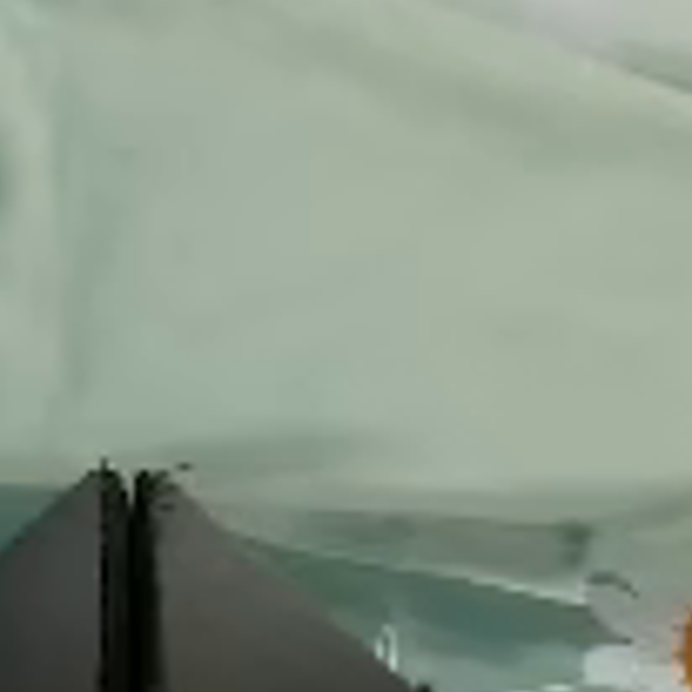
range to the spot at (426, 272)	18in
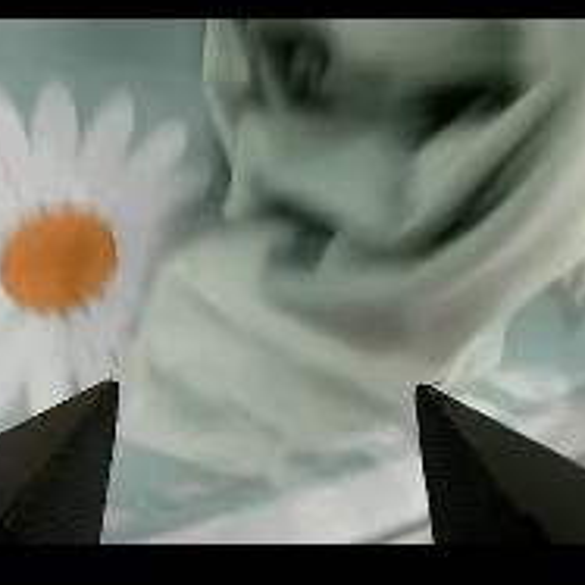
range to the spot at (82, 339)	10in
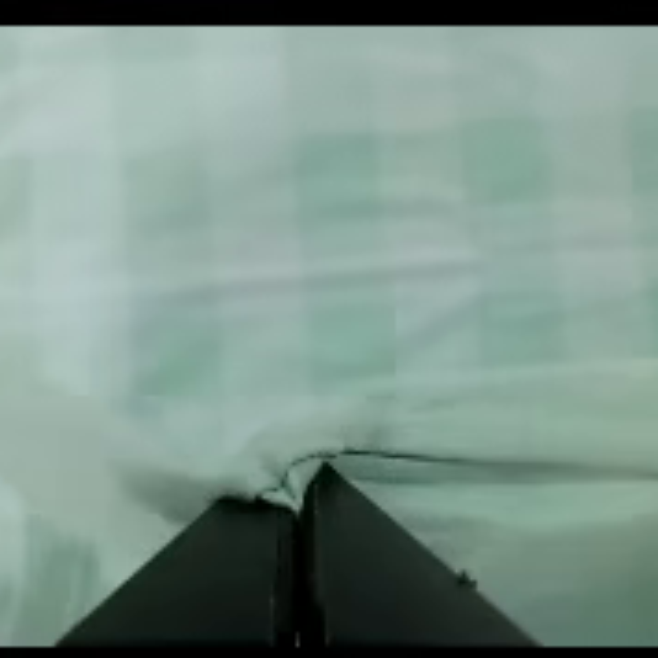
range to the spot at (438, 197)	16in
